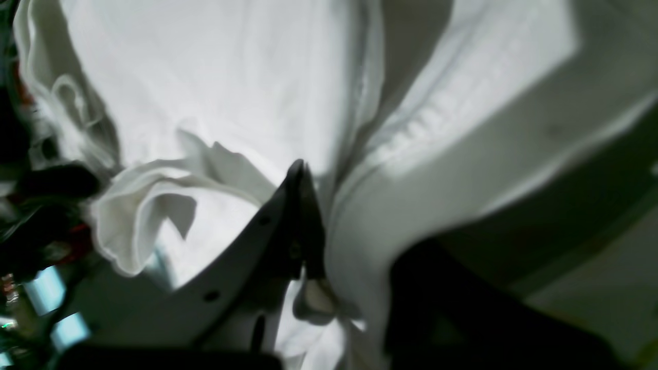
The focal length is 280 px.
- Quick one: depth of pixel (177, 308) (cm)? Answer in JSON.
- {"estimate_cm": 5.3}
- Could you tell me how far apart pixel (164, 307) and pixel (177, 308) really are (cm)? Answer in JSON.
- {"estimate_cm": 0.3}
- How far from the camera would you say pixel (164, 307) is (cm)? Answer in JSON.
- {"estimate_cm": 5.3}
